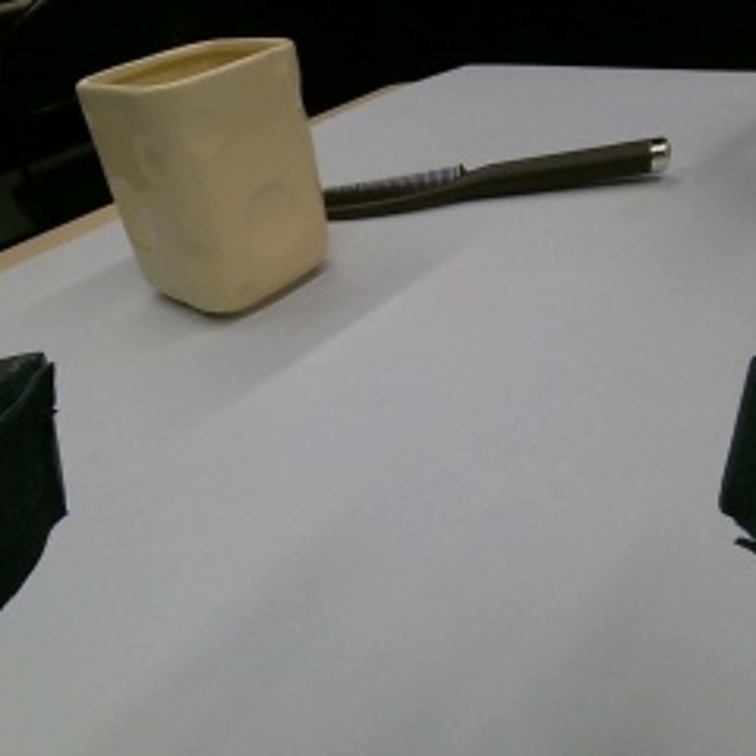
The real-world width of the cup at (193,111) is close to 0.10 m.
